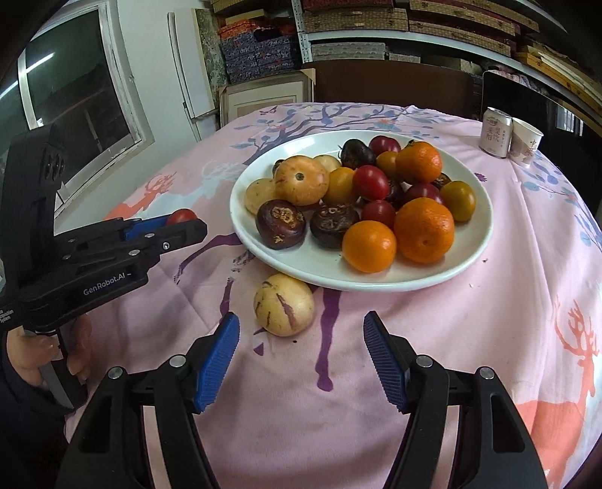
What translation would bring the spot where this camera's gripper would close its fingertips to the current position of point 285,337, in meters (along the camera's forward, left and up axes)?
(0.018, 0.013, -0.017)

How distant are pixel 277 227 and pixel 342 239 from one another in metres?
0.05

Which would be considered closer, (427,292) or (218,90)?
(427,292)

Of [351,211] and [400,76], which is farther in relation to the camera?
[400,76]

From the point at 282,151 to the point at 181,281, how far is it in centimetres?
19.4

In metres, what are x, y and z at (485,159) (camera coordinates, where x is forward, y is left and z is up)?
(0.284, -0.319, 0.170)

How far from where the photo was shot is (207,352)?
0.08 meters

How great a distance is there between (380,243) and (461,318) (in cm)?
8.2

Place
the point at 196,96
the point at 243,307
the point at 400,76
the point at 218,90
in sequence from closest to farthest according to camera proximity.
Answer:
1. the point at 243,307
2. the point at 400,76
3. the point at 196,96
4. the point at 218,90

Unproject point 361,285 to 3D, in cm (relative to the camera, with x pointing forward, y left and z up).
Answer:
(12.6, -3.2, -1.6)

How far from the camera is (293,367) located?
0.13 metres

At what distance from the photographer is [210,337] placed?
9.3cm

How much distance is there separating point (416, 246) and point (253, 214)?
14.1 centimetres

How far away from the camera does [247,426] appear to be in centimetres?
10.7

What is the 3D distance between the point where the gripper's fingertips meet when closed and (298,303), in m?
0.01

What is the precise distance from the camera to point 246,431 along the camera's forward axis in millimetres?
105

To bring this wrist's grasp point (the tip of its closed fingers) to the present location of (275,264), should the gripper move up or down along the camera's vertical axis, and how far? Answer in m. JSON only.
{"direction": "up", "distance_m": 0.032}

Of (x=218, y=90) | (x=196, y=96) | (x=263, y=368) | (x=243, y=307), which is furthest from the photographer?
(x=218, y=90)

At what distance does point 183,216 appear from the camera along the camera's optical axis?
0.17 m

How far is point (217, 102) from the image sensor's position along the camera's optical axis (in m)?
1.23

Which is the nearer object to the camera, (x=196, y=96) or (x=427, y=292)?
(x=427, y=292)

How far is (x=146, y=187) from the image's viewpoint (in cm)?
34.1

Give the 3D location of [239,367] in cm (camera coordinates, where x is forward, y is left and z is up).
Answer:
(13.6, 4.1, -7.2)

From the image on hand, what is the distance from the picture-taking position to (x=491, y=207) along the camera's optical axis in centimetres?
15.2

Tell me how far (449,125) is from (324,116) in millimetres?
296

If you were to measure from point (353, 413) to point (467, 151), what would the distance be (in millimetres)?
430

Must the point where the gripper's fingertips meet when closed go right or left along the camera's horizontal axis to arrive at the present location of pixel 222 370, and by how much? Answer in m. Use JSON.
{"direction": "left", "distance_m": 0.036}
